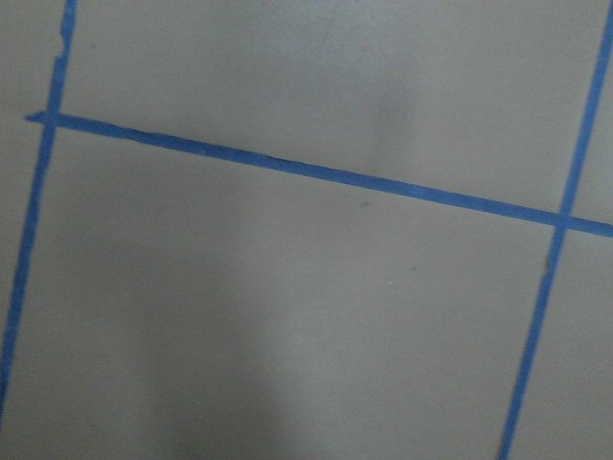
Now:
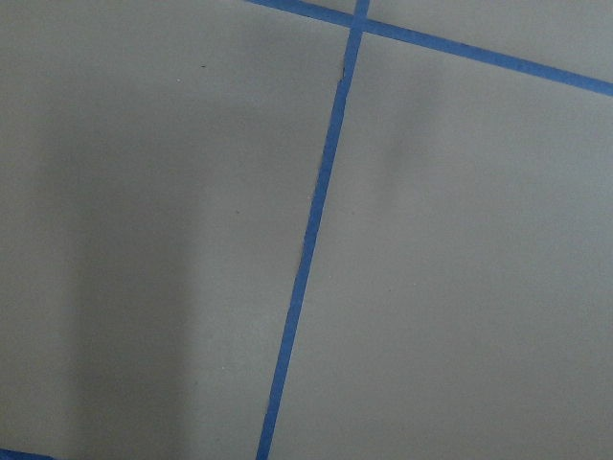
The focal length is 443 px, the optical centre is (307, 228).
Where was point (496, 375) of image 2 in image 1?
out of view
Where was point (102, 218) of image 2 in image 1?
[313, 416]
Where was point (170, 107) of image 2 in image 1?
[379, 308]
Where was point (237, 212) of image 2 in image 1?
[440, 403]
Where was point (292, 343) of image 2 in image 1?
out of view
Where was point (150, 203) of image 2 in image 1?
[359, 400]
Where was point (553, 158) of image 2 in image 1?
out of view
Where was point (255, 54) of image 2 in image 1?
[460, 254]
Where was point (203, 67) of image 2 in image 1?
[410, 268]
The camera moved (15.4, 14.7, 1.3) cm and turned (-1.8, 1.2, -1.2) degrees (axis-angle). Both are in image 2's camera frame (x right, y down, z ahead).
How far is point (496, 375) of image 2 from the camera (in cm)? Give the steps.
In image 1: out of view, so can't triangulate
Depth by eye ≈ 38.7 cm
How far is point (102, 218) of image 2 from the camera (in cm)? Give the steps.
In image 1: (313, 416)
Lens distortion: small
Without the rotation = (313, 416) rotated by (1.8, -1.2, 1.2) degrees = (300, 400)
Shift in x = 300 - 102 = 198 px
Pixels from centre = 300 - 307 = -7 px
Depth = (focal length * move right - pixels from centre * move ahead) / shift = (443 * 15.4 - (-7) * 1.3) / 198 = (6822.2 - (-9.1)) / 198 = 6831.3 / 198 = 34.5 cm
